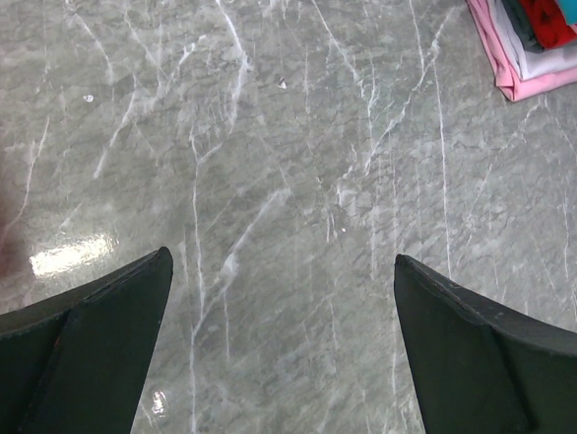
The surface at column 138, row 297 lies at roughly 12.0 centimeters from the camera.
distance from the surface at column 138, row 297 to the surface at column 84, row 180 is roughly 22.5 centimeters
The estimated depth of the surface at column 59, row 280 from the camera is 28.9 centimeters.
